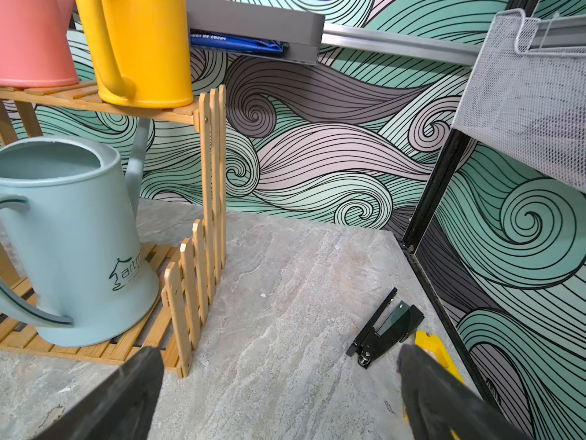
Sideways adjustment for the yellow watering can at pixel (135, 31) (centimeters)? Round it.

12 centimeters left.

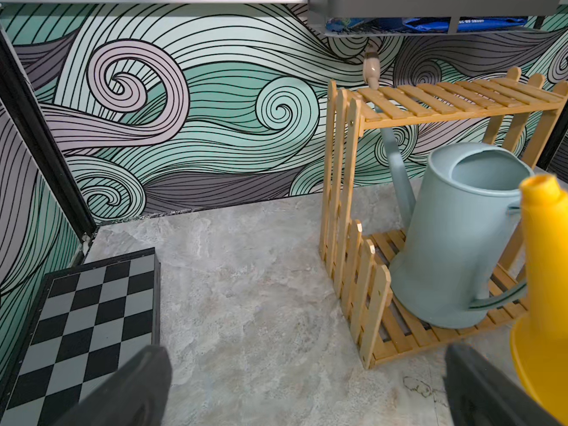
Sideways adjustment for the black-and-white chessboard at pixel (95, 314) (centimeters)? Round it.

28 centimeters left.

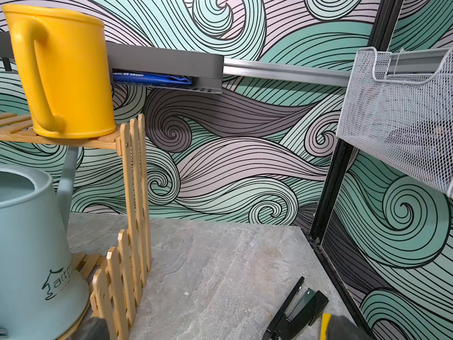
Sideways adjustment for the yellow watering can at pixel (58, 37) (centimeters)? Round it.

16 centimeters left.

